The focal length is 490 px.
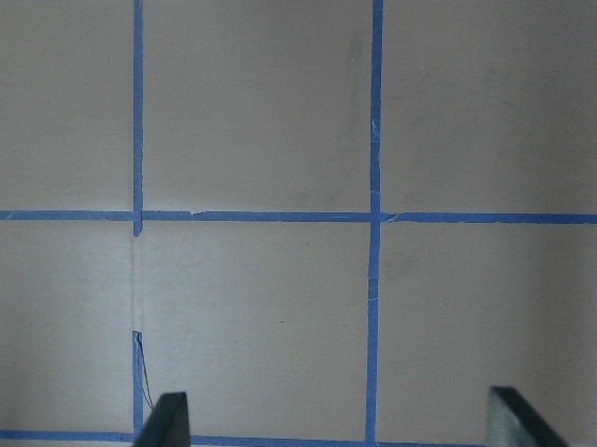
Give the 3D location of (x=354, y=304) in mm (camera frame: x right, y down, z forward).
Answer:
(57, 84, 508)

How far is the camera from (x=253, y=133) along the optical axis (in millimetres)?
504

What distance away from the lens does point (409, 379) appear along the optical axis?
0.509 metres

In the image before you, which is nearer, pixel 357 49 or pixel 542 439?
pixel 542 439

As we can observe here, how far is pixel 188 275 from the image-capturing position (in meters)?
0.515

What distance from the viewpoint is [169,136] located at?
0.508 metres

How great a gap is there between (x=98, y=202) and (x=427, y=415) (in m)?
0.408

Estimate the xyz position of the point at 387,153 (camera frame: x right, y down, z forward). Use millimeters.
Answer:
(90, -71, 498)

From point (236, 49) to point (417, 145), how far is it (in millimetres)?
207

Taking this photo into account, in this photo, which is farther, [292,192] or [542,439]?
[292,192]

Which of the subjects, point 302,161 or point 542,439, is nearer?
point 542,439

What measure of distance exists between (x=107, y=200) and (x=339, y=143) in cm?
24.8

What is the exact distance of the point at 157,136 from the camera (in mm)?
509

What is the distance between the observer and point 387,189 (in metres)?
0.500

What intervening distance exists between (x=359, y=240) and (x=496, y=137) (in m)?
0.171

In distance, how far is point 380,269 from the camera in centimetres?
50.5

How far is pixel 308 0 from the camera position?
1.619 ft

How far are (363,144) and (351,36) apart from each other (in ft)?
0.355

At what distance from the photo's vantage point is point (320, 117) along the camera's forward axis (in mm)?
499

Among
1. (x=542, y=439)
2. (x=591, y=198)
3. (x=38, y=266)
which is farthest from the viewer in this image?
(x=38, y=266)

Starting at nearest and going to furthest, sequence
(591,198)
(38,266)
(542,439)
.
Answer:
(542,439), (591,198), (38,266)

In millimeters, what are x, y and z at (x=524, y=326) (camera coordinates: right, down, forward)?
(230, 105, 501)

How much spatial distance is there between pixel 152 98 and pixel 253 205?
0.495 feet
